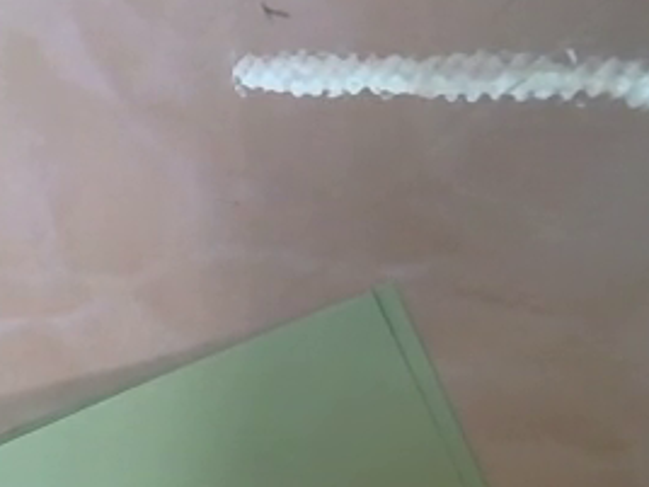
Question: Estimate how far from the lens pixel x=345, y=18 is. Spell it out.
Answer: Three inches.

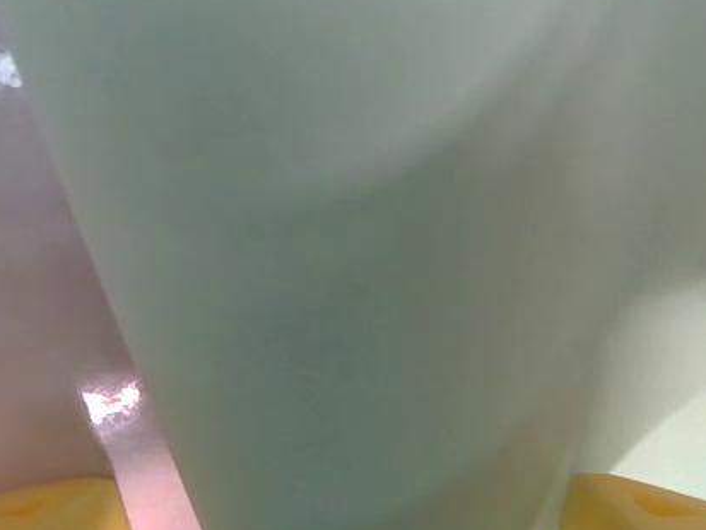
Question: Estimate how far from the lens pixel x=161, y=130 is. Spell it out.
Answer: Three inches.

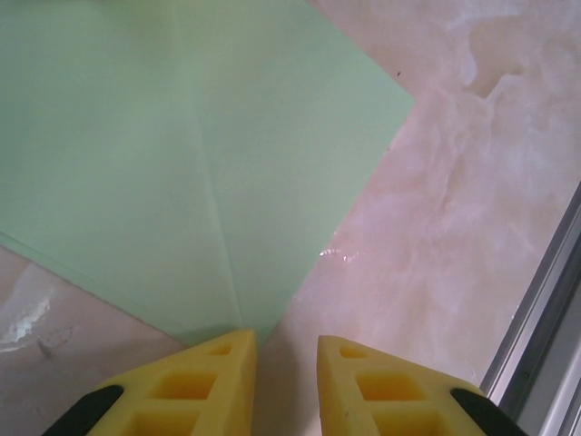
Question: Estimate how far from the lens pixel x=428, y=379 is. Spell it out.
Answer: Three inches.

